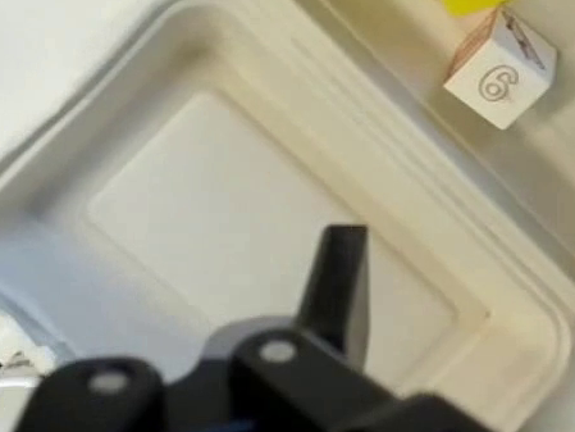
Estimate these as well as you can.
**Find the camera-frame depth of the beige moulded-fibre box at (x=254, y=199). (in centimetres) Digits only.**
42.4

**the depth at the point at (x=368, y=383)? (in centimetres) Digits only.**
10.9

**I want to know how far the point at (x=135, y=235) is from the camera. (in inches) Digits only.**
16.5

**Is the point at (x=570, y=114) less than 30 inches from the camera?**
Yes.

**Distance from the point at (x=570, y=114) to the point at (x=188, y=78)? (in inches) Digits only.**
6.3

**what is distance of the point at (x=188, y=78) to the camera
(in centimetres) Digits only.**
40.1

